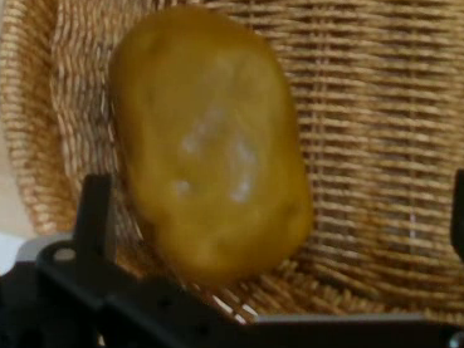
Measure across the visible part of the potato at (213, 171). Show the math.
Real span ≈ 9.1 cm
Edges: (183, 6), (233, 282)
Span in pixels = √((233 - 183)² + (282 - 6)²) = 280 px
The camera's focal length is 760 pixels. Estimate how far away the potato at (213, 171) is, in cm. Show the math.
Depth = focal length × real span / span in pixels = 760 × 9.1 / 280 = 24.7 cm
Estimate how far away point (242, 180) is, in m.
0.23
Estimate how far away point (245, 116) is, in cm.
23.3
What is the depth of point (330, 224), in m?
0.27
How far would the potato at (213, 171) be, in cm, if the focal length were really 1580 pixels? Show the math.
Depth = focal length × real span / span in pixels = 1580 × 9.1 / 280 = 51.4 cm
